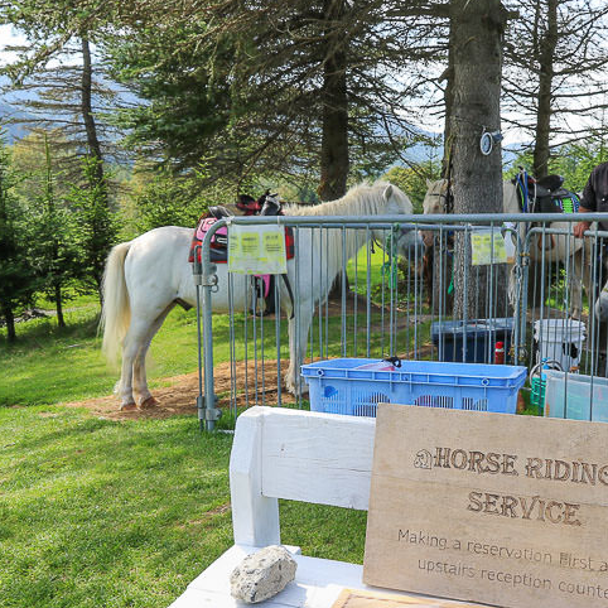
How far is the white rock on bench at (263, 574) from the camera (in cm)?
208.0
